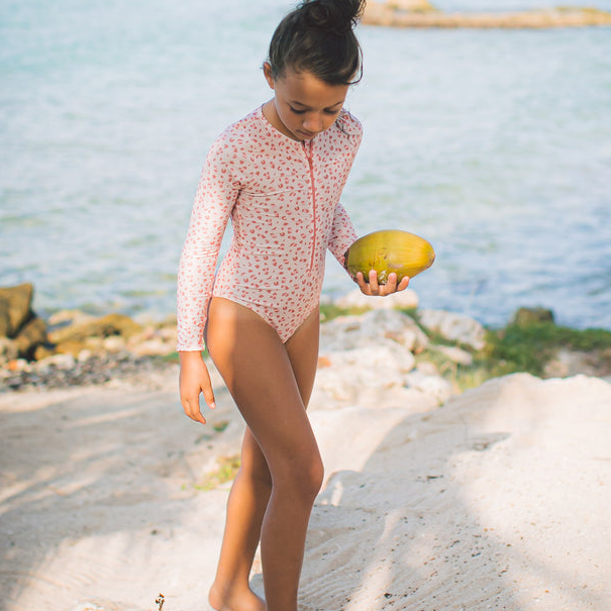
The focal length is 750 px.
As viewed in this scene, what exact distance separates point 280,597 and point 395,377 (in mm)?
3171

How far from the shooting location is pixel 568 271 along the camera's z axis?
1066cm

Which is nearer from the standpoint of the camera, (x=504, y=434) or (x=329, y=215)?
(x=329, y=215)

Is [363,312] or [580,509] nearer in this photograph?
[580,509]

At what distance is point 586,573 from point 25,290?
23.4ft

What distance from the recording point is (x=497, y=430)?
4014 millimetres

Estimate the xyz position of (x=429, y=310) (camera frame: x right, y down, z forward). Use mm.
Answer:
(1210, 50, 7257)

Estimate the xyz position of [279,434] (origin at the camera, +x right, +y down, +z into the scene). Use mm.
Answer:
(-81, 398, 2292)

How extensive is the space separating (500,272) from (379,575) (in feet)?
27.6

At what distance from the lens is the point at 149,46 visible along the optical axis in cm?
2693

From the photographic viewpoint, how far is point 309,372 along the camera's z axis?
2.63 metres

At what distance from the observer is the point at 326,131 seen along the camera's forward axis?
8.02 feet

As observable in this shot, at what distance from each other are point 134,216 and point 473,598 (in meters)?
11.7

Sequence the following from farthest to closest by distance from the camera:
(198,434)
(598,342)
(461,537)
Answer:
(598,342), (198,434), (461,537)

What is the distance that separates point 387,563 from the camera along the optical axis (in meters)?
2.89

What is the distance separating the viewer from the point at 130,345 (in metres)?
7.71

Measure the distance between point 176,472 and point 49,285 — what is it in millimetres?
6700

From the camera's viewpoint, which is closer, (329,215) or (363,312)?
(329,215)

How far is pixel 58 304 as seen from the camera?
989 centimetres

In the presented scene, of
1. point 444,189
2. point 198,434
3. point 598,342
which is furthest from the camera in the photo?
point 444,189

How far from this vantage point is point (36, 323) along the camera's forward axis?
8.04m

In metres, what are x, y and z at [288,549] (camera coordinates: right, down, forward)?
(-0.05, 0.78, 2.36)

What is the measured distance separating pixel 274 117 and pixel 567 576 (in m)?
1.81
